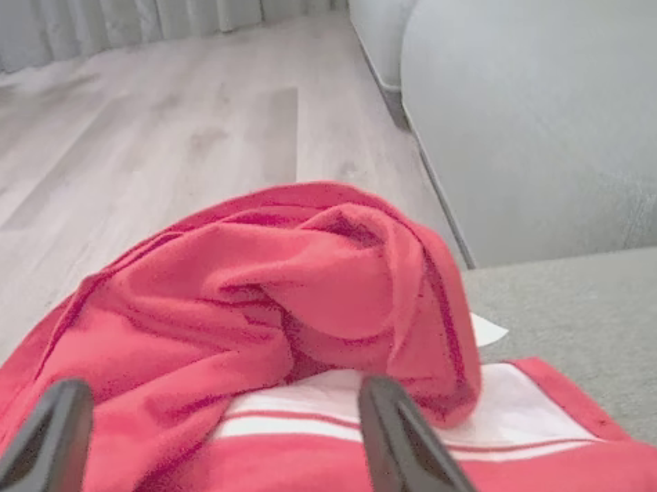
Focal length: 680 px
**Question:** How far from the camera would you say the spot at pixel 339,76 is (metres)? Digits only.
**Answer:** 2.365

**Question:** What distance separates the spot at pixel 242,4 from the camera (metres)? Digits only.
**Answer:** 3.470

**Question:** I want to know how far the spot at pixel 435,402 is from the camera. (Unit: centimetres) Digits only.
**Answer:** 21.4

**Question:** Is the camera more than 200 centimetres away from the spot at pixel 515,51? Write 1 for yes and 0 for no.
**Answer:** 0

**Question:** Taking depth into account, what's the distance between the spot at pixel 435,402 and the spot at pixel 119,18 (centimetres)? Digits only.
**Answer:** 364.1

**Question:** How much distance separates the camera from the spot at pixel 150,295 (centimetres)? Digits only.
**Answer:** 23.8

